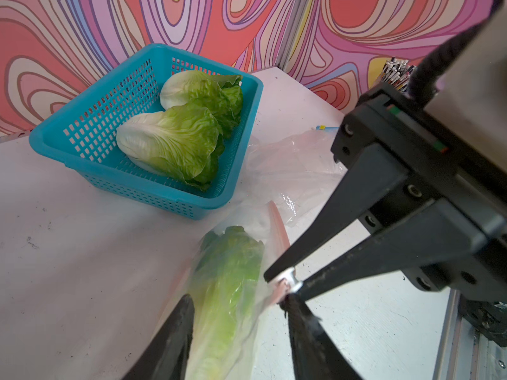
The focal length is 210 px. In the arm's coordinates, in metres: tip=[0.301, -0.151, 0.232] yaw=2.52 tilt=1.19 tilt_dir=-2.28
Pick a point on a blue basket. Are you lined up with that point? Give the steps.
Blue basket: pixel (74, 137)
Going straight down, the gripper lands at: (200, 354)
Error right in the picture ≈ -0.218 m
Error up in the picture ≈ 0.231 m
Picture right, in the arm's axes = (cos(yaw), sin(yaw)) = (cos(2.52), sin(2.52)) = (-0.813, 0.582)
Picture up, in the arm's axes = (-sin(yaw), cos(yaw)) = (-0.582, -0.813)
Move = error right × picture right + error up × picture up = -0.218 × (-0.813, 0.582) + 0.231 × (-0.582, -0.813) = (0.043, -0.315) m
New position = tip + move = (0.301, -0.151) + (0.043, -0.315) = (0.344, -0.466) m
Length of the move = √(0.043² + (-0.315)²) = 0.318 m
Lined up (within 0.02 m)? 0.318 ≥ 0.02, so no
